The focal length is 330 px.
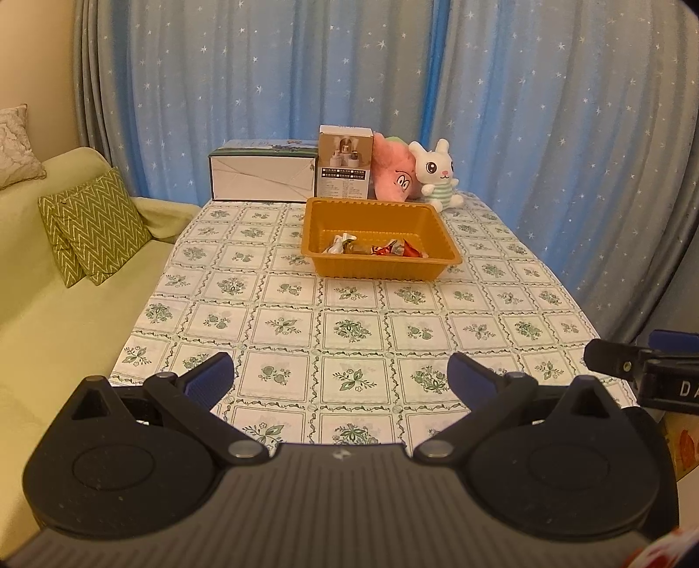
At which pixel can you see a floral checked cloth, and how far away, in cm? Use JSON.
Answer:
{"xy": [350, 327], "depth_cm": 47.8}

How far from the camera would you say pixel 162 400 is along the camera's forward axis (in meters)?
0.074

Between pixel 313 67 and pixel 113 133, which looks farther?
pixel 113 133

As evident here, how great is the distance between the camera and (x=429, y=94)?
0.857m

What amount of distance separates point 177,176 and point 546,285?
1.411 meters

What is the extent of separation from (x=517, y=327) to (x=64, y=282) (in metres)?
1.467

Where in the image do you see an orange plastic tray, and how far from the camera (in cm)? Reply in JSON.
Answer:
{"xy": [332, 212], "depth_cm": 68.2}

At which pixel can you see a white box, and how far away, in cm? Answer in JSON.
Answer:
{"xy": [262, 174], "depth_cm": 77.0}

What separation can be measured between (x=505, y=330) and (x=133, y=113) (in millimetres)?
1577

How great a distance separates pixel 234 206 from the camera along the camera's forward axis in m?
0.778

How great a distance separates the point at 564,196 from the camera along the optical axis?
92.4 centimetres

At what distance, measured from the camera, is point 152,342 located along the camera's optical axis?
41.2 centimetres

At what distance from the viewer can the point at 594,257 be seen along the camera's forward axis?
3.482 feet

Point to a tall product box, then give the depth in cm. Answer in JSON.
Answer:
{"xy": [344, 164], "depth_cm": 78.3}

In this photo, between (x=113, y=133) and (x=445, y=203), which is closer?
(x=445, y=203)

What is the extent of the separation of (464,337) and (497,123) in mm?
805

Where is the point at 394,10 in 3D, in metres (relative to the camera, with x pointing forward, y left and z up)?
(0.734, -0.161, 0.806)

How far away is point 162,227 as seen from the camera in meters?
1.234

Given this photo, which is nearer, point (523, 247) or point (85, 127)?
point (523, 247)

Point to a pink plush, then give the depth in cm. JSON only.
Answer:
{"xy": [393, 174], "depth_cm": 81.0}

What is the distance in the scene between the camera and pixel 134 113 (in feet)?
3.607

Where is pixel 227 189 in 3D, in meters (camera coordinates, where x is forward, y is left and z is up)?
(0.785, 0.292, 0.223)

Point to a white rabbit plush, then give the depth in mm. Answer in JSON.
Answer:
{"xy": [437, 174], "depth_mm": 777}
